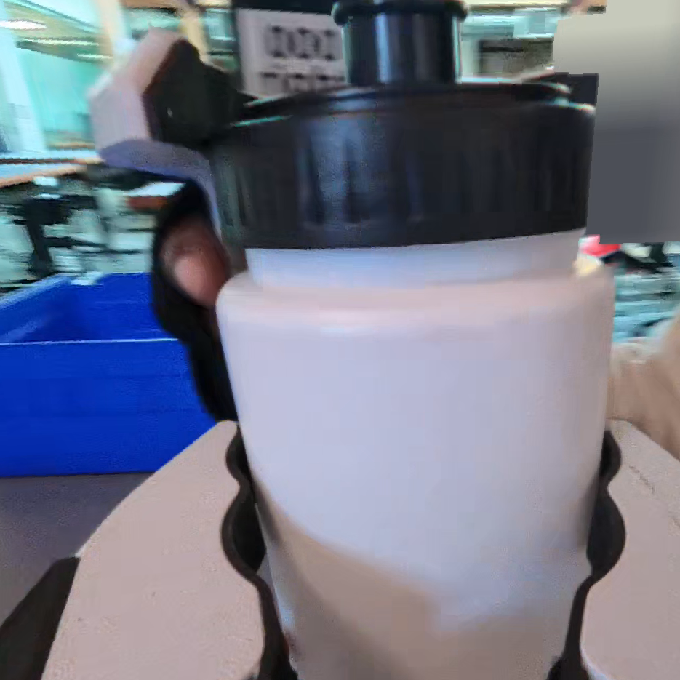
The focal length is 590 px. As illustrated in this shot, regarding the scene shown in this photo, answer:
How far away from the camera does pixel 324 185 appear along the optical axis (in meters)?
0.081

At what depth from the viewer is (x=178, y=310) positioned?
13.3 centimetres

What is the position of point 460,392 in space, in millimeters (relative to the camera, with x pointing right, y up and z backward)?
(18, -8, -81)

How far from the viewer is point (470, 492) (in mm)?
85

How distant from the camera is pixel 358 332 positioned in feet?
0.266

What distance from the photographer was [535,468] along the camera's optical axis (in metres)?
0.086

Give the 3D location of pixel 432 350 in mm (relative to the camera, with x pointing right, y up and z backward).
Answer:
(13, -2, -80)

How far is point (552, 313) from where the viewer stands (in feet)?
0.263

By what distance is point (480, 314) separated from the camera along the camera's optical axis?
0.258 feet

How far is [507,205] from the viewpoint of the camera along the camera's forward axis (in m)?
0.079

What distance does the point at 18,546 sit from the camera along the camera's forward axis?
0.365 metres

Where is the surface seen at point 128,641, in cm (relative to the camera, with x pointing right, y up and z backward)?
(-2.6, -3.8, -7.3)
